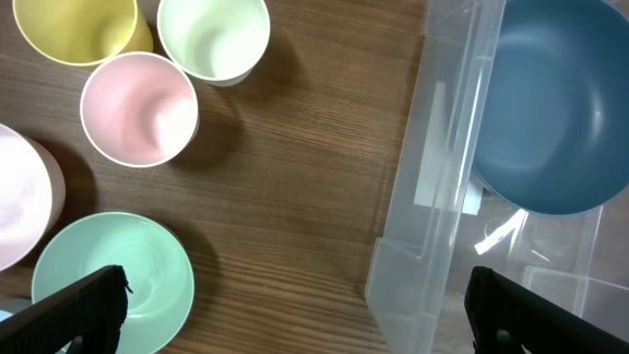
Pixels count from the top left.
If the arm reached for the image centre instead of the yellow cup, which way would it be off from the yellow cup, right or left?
Right.
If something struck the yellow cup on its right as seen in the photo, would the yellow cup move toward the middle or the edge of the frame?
The edge.
